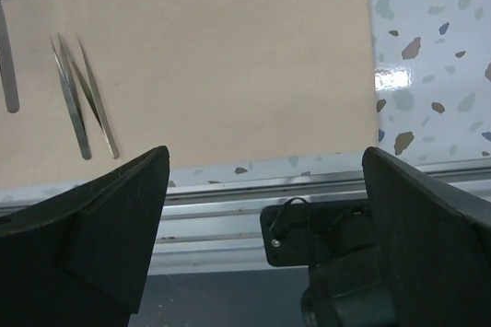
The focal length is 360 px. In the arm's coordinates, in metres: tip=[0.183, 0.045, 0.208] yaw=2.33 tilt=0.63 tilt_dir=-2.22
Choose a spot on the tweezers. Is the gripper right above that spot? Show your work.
Tweezers: pixel (65, 62)
Going straight down, the gripper lands at: (291, 78)
Gap right in the picture ≈ -0.225 m
Gap up in the picture ≈ 0.012 m
Picture right, in the arm's axes = (cos(yaw), sin(yaw)) = (cos(2.33), sin(2.33)) = (-0.688, 0.725)
Picture up, in the arm's axes = (-sin(yaw), cos(yaw)) = (-0.725, -0.688)
Move = gap right × picture right + gap up × picture up = -0.225 × (-0.688, 0.725) + 0.012 × (-0.725, -0.688) = (0.146, -0.171) m
Goal = tip + move = (0.183, 0.045) + (0.146, -0.171) = (0.329, -0.126) m
Length of the move = √(0.146² + (-0.171)²) = 0.225 m
Lined up (within 0.02 m)? 0.225 ≥ 0.02, so no
